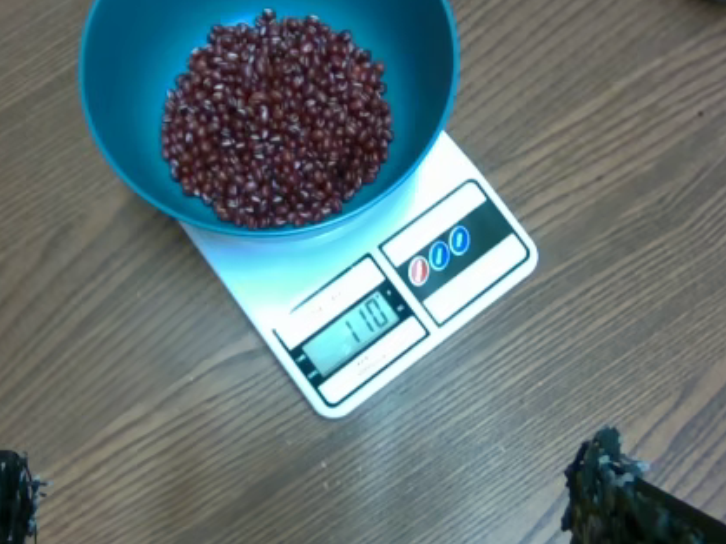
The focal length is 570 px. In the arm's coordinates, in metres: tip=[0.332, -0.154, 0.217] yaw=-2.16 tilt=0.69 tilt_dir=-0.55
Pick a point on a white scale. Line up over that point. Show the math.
White scale: pixel (356, 294)
Where the gripper would land: (316, 438)
Offset right in the image ≈ 0.022 m
Offset up in the image ≈ 0.077 m
Image right, in the arm's axes = (cos(yaw), sin(yaw)) = (cos(-2.16), sin(-2.16)) = (-0.556, -0.831)
Image up, in the arm's axes = (-sin(yaw), cos(yaw)) = (0.831, -0.556)
Move = offset right × image right + offset up × image up = 0.022 × (-0.556, -0.831) + 0.077 × (0.831, -0.556) = (0.052, -0.061) m
Target = tip + move = (0.332, -0.154) + (0.052, -0.061) = (0.384, -0.215) m
Length of the move = √(0.052² + (-0.061)²) = 0.080 m
Lined up already (within 0.02 m)? 0.080 ≥ 0.02, so no
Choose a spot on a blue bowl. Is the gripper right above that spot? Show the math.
Blue bowl: pixel (158, 7)
Where the gripper would land: (316, 438)
Offset right in the image ≈ -0.080 m
Offset up in the image ≈ 0.211 m
Image right, in the arm's axes = (cos(yaw), sin(yaw)) = (cos(-2.16), sin(-2.16)) = (-0.556, -0.831)
Image up, in the arm's axes = (-sin(yaw), cos(yaw)) = (0.831, -0.556)
Move = offset right × image right + offset up × image up = -0.080 × (-0.556, -0.831) + 0.211 × (0.831, -0.556) = (0.220, -0.051) m
Target = tip + move = (0.332, -0.154) + (0.220, -0.051) = (0.552, -0.205) m
Length of the move = √(0.220² + (-0.051)²) = 0.226 m
Lined up (within 0.02 m)? 0.226 ≥ 0.02, so no
